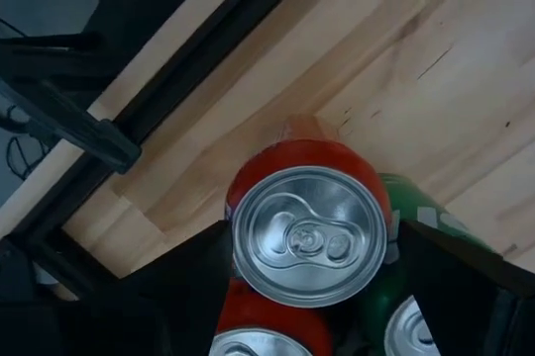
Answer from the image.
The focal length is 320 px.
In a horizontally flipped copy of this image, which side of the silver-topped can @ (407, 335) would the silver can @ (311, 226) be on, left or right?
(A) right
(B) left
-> A
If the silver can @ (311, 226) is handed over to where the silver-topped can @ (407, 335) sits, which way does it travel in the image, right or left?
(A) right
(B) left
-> A
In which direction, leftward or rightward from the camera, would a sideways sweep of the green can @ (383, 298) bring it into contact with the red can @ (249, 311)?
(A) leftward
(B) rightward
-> A
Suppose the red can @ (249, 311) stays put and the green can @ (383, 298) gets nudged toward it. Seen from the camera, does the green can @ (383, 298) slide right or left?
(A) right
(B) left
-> B
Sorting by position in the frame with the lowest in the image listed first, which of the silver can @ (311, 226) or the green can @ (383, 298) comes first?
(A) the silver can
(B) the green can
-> B
